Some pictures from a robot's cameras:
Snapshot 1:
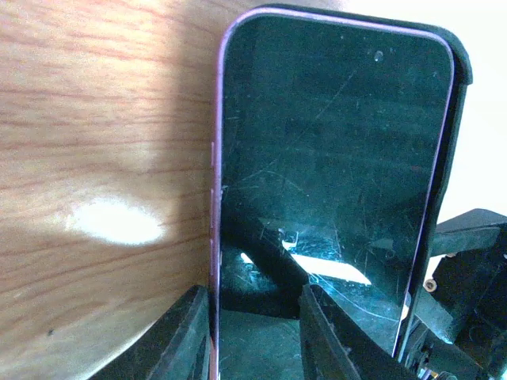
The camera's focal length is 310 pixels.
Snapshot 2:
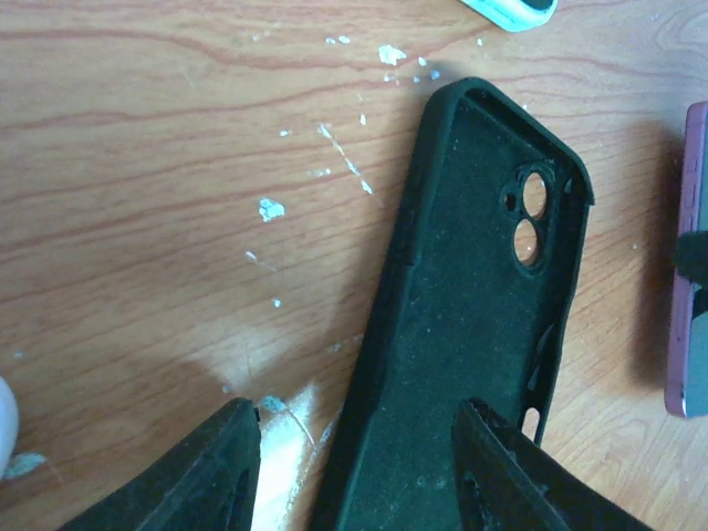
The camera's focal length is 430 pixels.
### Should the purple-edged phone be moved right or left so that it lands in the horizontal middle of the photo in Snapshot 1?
left

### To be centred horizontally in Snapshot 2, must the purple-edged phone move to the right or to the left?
left

